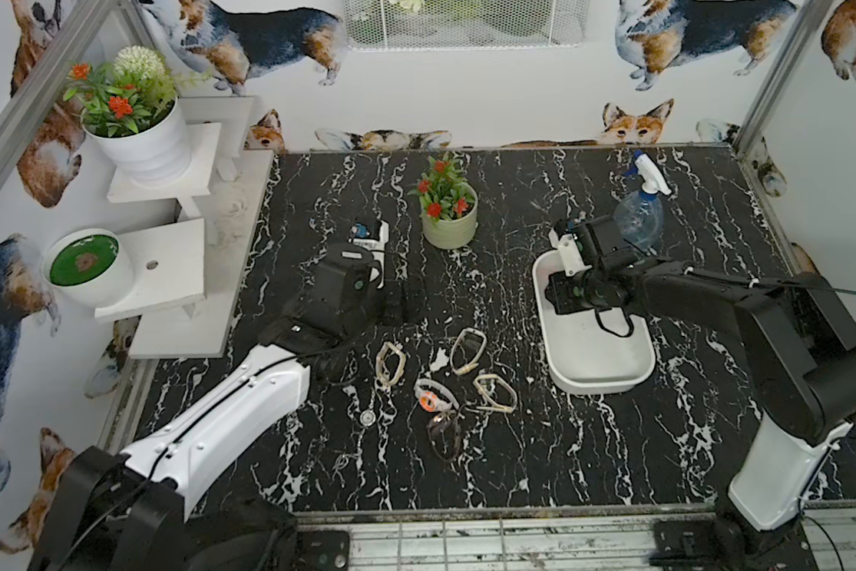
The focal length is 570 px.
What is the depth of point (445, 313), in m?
1.00
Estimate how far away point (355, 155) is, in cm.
124.2
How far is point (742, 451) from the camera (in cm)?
84.5
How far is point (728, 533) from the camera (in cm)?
66.9
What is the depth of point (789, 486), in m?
0.58
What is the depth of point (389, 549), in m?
0.77
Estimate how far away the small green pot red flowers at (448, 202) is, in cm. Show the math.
Real size ≈ 10.3 cm
Edge pixels: (419, 202), (477, 202)
Apparent size = 477 - 419 = 58 px
Distance = focal length * real size / apparent size = 570 * 10.3 / 58 = 101.2 cm
